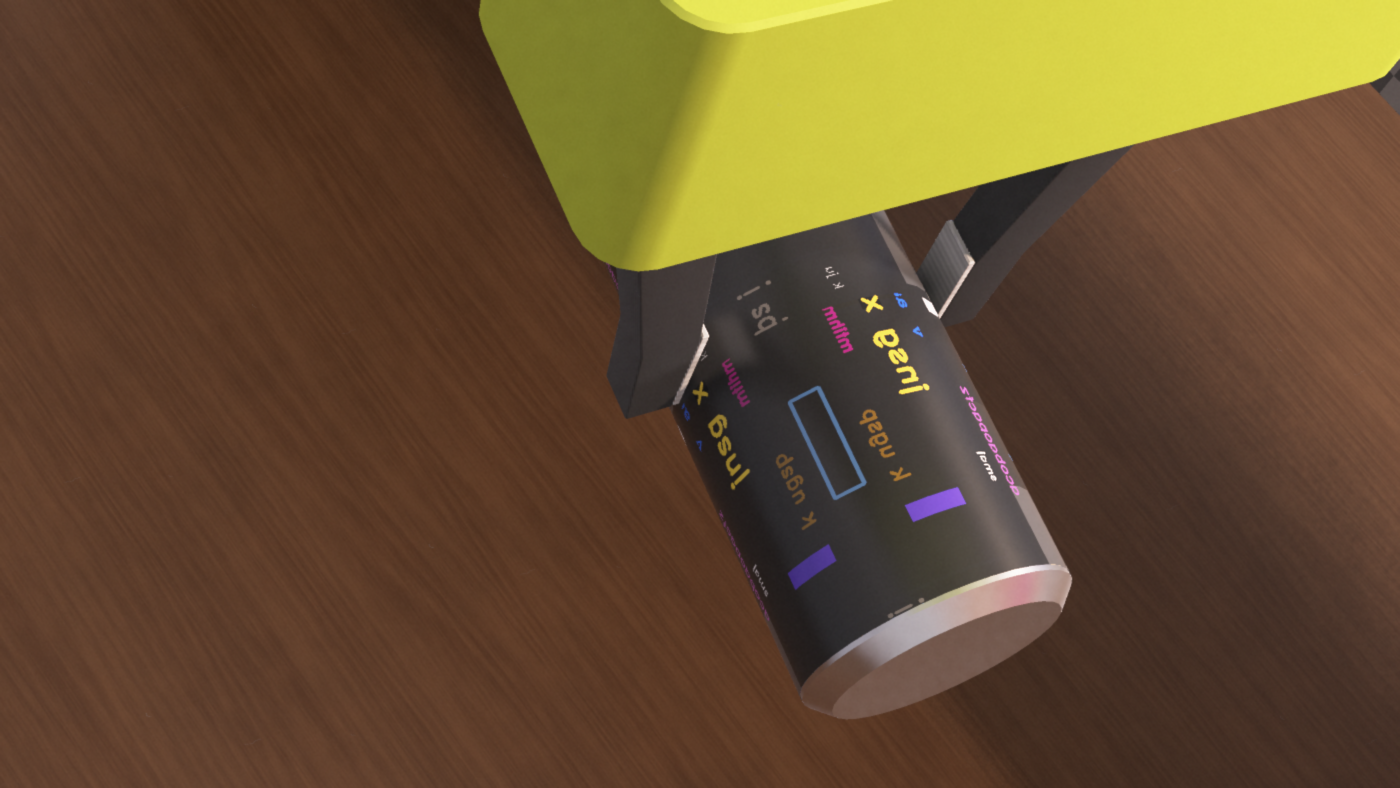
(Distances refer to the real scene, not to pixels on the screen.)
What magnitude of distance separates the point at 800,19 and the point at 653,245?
4.8 cm

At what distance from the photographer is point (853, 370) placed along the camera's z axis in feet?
1.277

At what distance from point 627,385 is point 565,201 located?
0.098 meters

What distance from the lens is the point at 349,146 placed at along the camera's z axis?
4.884ft

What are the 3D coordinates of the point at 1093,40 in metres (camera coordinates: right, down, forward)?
(0.052, -0.047, 0.294)

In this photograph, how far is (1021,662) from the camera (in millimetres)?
1416

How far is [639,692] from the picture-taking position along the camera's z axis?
4.433 feet

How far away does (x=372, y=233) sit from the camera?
1461 millimetres

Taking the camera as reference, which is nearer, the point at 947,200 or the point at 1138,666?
the point at 1138,666

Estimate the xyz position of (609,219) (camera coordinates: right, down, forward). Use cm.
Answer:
(-1.2, -2.3, 29.3)

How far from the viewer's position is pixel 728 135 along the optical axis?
0.907 ft

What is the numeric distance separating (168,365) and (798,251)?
1047 millimetres

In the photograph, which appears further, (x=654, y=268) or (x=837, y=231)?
(x=837, y=231)

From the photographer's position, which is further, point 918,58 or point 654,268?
point 654,268

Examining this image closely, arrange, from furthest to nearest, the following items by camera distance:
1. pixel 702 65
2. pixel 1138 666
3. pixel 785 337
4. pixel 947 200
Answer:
pixel 947 200 > pixel 1138 666 > pixel 785 337 > pixel 702 65

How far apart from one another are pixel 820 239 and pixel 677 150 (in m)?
0.126

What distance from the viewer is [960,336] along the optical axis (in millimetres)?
1523

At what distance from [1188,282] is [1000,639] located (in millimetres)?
1231

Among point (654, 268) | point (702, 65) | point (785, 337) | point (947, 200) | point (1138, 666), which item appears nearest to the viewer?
point (702, 65)

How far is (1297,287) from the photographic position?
5.267 ft

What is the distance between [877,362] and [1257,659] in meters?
1.130

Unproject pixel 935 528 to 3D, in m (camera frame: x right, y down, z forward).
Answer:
(0.040, 0.023, 0.378)

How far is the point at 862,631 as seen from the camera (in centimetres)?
37.6
